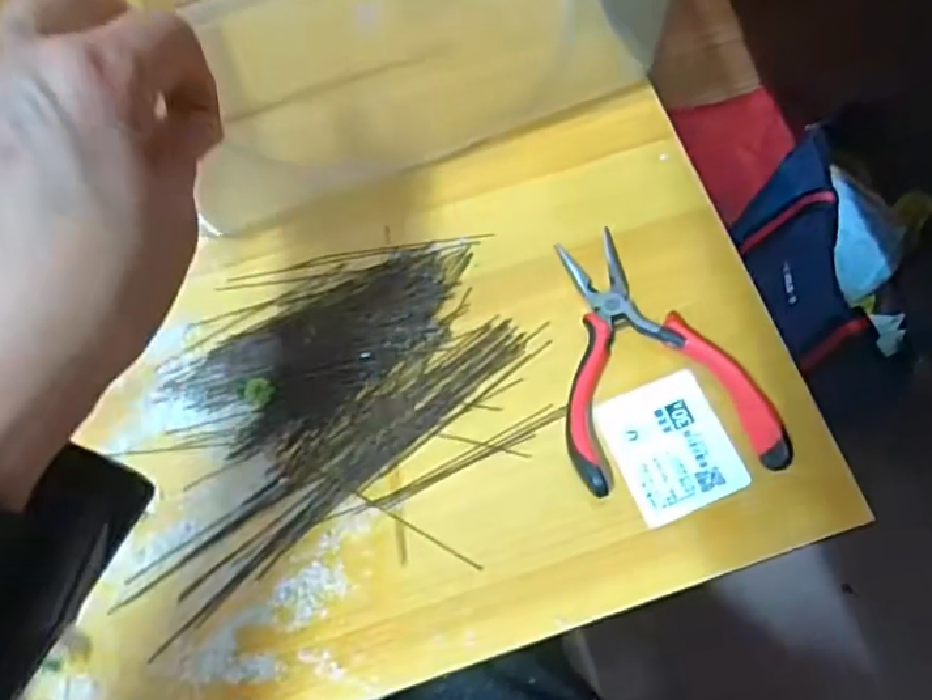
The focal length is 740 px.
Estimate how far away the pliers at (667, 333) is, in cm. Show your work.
Edge pixels: (604, 228), (604, 496)
Actual size across the view ≈ 12.2 cm
Size in the image = 496 − 228 = 268 px
Depth = focal length × actual size ÷ size in the image = 740 × 12.2 ÷ 268 = 33.7 cm
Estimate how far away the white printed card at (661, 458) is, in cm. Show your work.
Edge pixels: (640, 386), (701, 508)
Actual size across the view ≈ 6.1 cm
Size in the image = √((701 − 640)² + (508 − 386)²) = 136 px
Depth = focal length × actual size ÷ size in the image = 740 × 6.1 ÷ 136 = 33.2 cm
